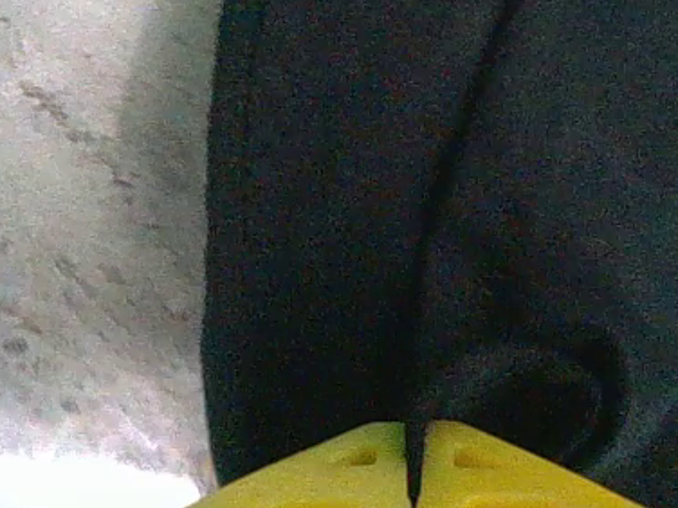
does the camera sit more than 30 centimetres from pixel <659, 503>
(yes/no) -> no
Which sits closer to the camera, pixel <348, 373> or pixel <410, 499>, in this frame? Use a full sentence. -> In the depth comparison of pixel <348, 373> and pixel <410, 499>, the closer one is pixel <410, 499>.
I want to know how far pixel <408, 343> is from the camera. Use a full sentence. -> Along the camera's viewing axis, pixel <408, 343> is 12.1 centimetres out.
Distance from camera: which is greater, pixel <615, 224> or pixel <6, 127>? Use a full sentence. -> Between pixel <615, 224> and pixel <6, 127>, the greater distance from the camera belongs to pixel <615, 224>.
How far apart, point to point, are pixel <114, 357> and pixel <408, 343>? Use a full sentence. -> Going straight from pixel <114, 357> to pixel <408, 343> covers 4.6 centimetres.
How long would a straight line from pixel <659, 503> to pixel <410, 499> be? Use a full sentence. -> Pixel <410, 499> lies at a distance from pixel <659, 503> of about 12.7 centimetres.
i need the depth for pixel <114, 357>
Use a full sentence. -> In camera coordinates, pixel <114, 357> has a depth of 10.4 centimetres.
